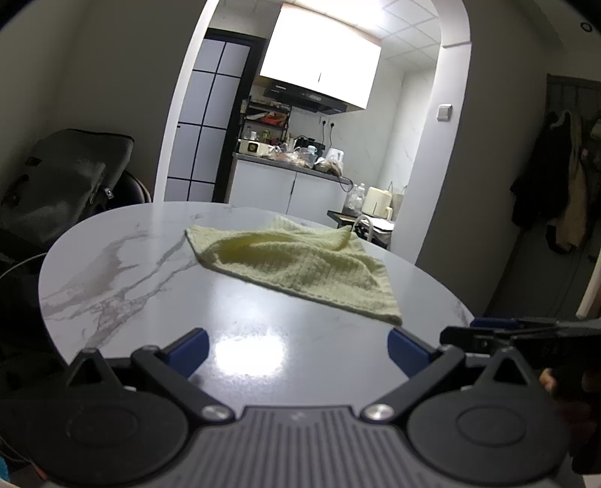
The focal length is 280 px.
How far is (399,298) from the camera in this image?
33.7cm

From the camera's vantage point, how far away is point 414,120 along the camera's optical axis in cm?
233.6

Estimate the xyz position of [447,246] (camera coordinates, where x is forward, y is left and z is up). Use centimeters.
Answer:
(129.0, -77.8, 9.5)

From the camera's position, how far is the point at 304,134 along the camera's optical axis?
2478 millimetres

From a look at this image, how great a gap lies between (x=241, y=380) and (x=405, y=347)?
0.095 metres

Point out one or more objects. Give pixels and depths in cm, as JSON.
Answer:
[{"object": "round white marble table", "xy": [124, 270], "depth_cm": 22.5}, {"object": "pale yellow knitted towel", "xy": [301, 263], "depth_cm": 30.8}]

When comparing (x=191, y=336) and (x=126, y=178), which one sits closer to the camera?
(x=191, y=336)

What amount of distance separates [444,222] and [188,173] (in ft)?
7.310

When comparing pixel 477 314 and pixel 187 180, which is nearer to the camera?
pixel 477 314

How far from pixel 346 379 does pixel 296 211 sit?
2187 millimetres

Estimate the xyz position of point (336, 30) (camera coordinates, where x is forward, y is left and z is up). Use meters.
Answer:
(1.764, -0.344, 2.042)

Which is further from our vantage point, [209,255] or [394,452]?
[209,255]

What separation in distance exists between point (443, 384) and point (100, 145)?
2.938 ft

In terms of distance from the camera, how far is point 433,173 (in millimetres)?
1183

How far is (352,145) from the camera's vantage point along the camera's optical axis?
2656 millimetres

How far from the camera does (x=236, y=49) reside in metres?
1.994

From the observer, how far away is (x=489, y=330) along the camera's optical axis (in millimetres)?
162

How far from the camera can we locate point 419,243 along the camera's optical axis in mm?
1253
